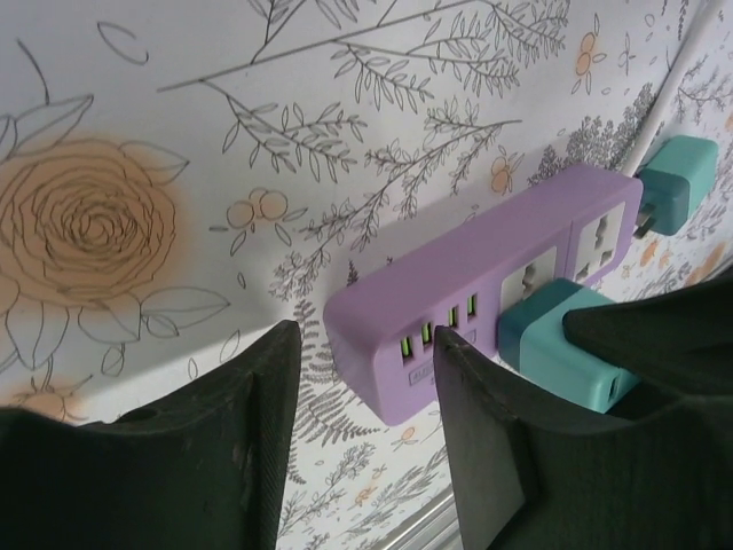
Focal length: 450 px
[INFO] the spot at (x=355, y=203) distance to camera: 6.0 inches
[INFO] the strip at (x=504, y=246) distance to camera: 7.0 inches
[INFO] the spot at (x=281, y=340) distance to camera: 4.8 inches
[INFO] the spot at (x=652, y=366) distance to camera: 5.6 inches
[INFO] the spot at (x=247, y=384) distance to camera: 3.6 inches
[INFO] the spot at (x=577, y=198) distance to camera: 7.8 inches
